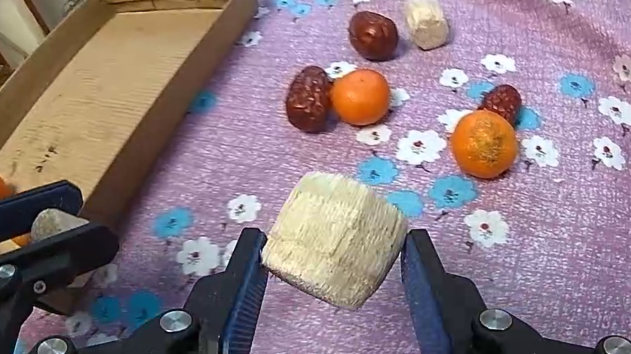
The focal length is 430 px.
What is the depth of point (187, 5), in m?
0.39
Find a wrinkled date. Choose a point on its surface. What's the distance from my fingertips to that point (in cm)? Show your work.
Where the fingertips would meet: pixel (335, 247), depth: about 12.9 cm
Wrinkled date: pixel (307, 95), depth: about 24.1 cm
Forward = object depth - fingertip depth = 24.1 - 12.9 = 11.2 cm
Right of the fingertips: about -1.5 cm
Down from the fingertips: about -5.6 cm
Distance = sqrt(forward^2 + right^2 + down^2) = sqrt(11.2^2 + (-1.5)^2 + (-5.6)^2) = 12.6 cm
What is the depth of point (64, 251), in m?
0.13
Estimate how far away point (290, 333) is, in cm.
17.1
